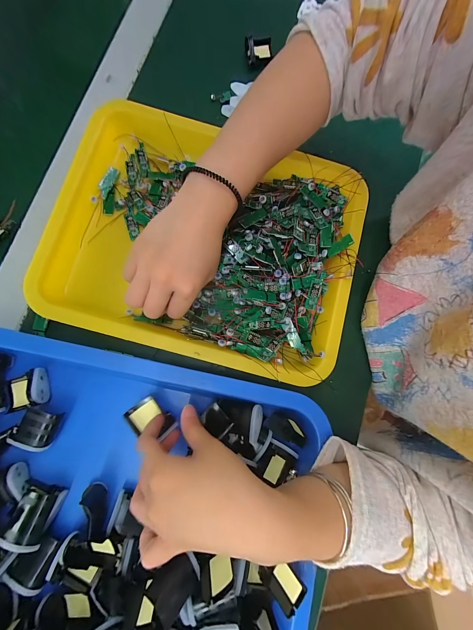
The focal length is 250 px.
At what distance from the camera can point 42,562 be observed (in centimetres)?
22.6

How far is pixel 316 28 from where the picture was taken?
0.628ft

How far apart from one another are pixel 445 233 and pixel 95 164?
1.231 ft

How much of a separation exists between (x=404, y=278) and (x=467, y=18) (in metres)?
0.169

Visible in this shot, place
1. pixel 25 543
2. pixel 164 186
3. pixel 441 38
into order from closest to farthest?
1. pixel 441 38
2. pixel 25 543
3. pixel 164 186

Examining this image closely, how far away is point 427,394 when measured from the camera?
0.223m

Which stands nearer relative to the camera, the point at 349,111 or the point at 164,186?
the point at 349,111

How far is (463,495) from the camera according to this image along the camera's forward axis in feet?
0.619

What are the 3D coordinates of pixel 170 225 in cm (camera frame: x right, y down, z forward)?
(-5.6, -7.7, 21.1)

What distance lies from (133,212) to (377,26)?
0.264 metres

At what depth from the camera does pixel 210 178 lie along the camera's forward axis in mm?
200

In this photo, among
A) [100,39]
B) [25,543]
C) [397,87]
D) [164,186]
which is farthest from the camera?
[100,39]

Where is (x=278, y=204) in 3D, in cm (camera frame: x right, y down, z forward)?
(5.0, -13.1, 29.1)

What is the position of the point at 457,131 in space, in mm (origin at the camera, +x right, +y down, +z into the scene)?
(160, -133, 177)

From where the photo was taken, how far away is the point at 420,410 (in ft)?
0.754

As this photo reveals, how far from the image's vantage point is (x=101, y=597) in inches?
8.49

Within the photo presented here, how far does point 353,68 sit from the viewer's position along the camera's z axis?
193mm

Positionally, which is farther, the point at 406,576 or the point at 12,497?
the point at 12,497

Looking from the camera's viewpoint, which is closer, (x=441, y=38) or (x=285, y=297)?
(x=441, y=38)

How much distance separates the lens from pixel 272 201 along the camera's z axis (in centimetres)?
28.9

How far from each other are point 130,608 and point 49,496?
0.387ft

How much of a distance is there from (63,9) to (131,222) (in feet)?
4.440

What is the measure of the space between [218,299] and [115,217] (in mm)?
160
